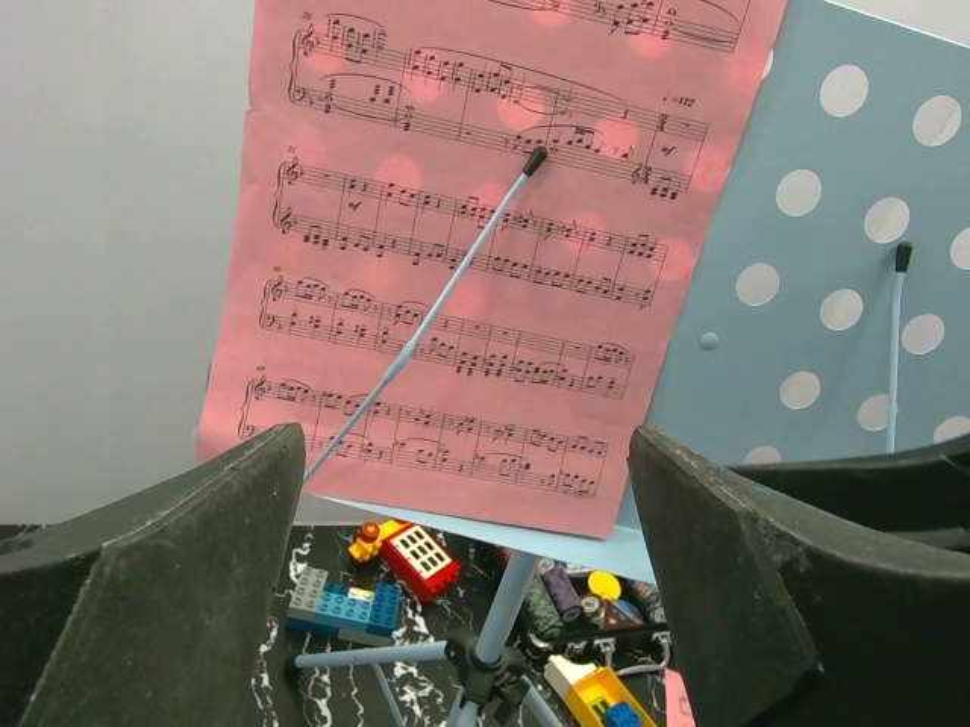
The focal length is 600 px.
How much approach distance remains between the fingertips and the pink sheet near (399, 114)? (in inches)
roughly 6 in

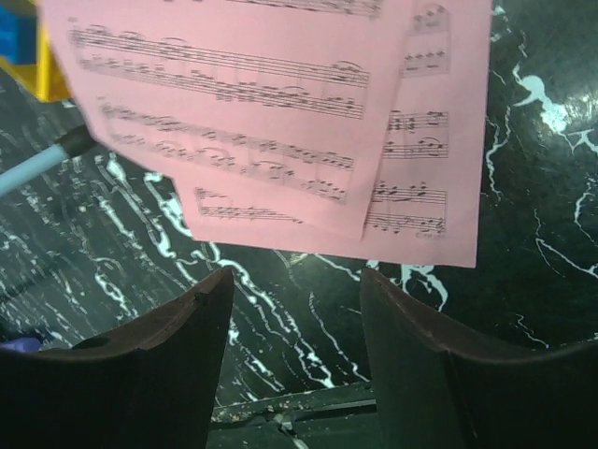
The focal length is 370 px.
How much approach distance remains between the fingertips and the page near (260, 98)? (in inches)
roughly 5 in

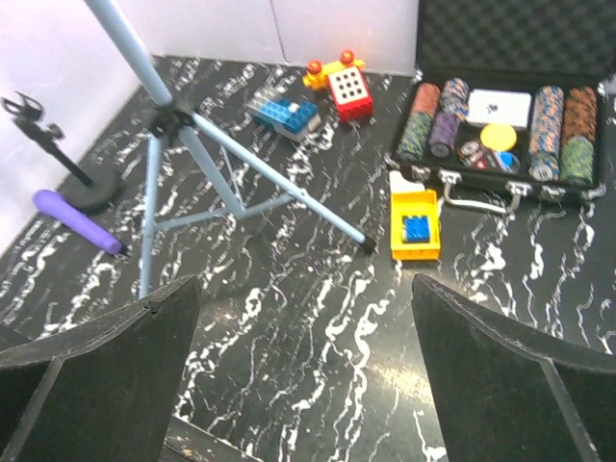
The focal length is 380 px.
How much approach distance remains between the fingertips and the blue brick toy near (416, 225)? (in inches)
roughly 11 in

